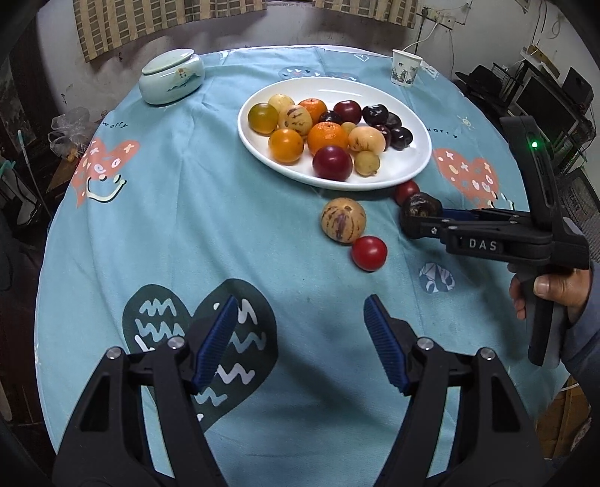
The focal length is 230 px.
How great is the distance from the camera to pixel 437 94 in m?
0.404

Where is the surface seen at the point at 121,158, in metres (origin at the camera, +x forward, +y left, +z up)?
(0.249, 0.263, 0.117)

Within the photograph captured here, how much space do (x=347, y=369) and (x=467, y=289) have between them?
0.157 m

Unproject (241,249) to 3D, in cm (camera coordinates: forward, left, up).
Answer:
(20.3, 5.3, -1.1)

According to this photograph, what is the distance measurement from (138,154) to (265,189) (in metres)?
0.206

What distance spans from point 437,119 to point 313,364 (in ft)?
1.488

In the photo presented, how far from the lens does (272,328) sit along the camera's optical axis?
0.171 meters

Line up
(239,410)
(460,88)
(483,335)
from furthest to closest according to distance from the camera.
1. (460,88)
2. (483,335)
3. (239,410)

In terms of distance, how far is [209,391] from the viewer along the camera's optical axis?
0.143 meters

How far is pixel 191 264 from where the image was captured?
192mm

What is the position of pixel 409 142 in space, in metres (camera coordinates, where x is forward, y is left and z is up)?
(0.261, -0.144, 0.126)

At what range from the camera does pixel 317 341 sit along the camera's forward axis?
0.557 feet

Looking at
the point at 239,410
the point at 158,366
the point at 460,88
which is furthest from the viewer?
the point at 460,88

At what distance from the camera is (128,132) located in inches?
10.92

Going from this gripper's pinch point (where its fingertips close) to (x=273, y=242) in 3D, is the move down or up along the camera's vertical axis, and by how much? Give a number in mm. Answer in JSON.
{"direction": "up", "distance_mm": 31}

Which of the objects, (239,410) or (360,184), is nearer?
(239,410)

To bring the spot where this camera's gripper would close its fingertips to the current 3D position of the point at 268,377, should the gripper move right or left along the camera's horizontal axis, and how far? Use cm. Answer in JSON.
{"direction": "left", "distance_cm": 2.4}

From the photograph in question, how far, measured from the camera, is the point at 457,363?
0.065m

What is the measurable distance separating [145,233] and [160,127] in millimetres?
198

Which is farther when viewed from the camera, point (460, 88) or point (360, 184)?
point (460, 88)

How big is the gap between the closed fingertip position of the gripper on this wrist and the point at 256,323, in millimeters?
62

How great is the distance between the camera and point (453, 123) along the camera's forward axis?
1.125ft

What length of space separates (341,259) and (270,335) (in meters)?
0.092

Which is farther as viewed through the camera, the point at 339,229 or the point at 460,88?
the point at 460,88

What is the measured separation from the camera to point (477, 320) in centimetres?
18.0

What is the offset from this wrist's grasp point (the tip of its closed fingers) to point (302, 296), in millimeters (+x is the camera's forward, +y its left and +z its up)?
(57, -2, -14)

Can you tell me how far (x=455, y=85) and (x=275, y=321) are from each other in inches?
28.86
